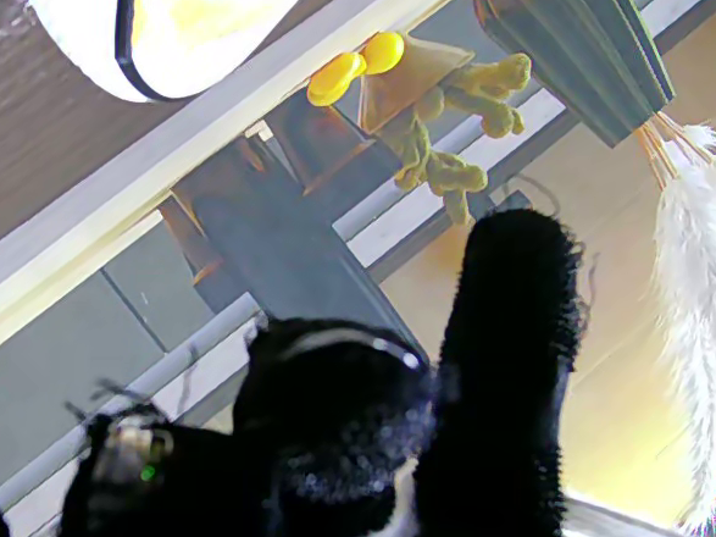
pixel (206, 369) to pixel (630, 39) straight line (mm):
445
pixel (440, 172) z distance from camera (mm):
575
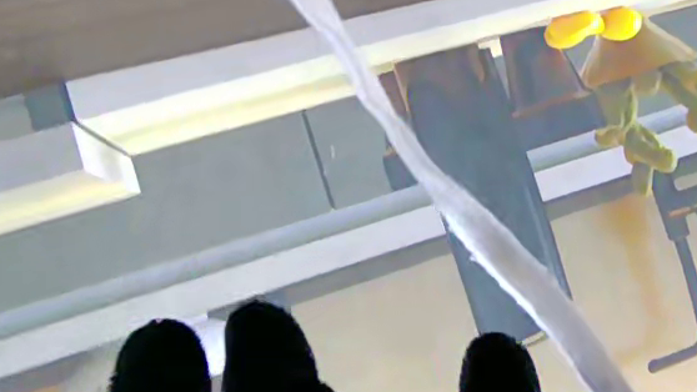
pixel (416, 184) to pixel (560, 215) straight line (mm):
123
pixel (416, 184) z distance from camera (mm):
554
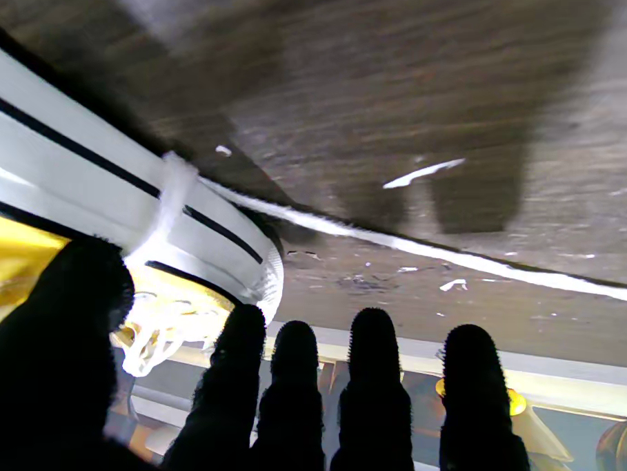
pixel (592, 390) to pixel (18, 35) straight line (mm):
491
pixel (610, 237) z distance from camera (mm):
123
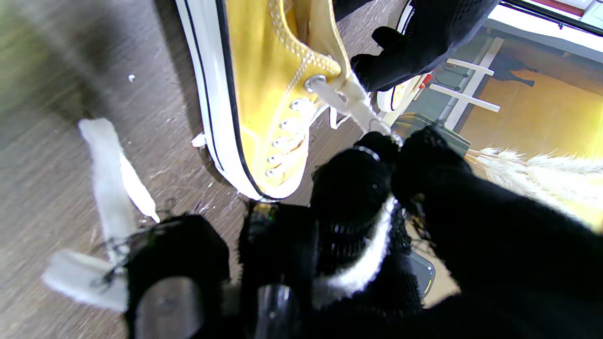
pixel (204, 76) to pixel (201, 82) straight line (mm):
8
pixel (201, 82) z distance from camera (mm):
152
